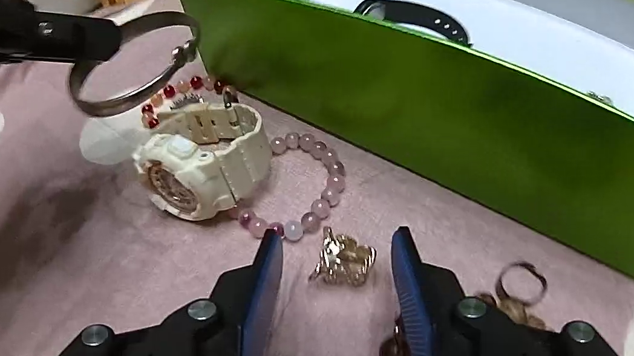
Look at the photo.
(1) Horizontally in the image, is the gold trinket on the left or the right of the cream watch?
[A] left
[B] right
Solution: B
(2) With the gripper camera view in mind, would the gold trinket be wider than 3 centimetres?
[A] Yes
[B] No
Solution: B
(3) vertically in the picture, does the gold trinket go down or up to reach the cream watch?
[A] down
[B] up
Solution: B
